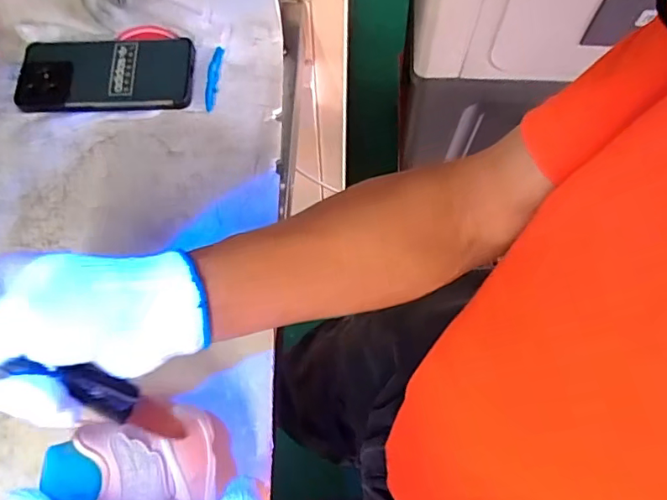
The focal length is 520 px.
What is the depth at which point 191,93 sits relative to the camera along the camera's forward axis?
0.511 m

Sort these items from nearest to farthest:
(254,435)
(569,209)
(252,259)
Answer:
(569,209) < (252,259) < (254,435)

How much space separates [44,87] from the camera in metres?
0.500

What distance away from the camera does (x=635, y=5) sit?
26.65 inches

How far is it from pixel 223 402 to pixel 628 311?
0.963ft

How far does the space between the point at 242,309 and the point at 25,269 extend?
123mm

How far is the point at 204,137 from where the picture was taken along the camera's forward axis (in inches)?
19.71

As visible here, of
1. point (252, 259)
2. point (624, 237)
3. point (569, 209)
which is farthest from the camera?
point (252, 259)

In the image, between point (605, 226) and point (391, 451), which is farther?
point (391, 451)

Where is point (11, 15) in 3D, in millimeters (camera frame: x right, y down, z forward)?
(-327, -239, 533)

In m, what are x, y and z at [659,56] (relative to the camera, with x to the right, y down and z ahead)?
(0.164, -0.098, 0.265)

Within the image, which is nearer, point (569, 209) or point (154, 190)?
point (569, 209)

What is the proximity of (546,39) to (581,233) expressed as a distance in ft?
1.944

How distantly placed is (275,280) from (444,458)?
7.25 inches

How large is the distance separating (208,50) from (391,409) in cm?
41.5

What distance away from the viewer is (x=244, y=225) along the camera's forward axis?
464 mm

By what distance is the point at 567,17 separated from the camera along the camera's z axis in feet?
2.331

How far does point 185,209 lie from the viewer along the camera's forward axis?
47.2 cm

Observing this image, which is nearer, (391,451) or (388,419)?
(391,451)

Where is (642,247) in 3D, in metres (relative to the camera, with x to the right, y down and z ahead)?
(0.137, -0.001, 0.232)

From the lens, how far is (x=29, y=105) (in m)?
0.497

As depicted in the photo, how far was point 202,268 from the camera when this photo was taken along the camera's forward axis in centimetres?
31.8

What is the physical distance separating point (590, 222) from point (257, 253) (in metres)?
0.195
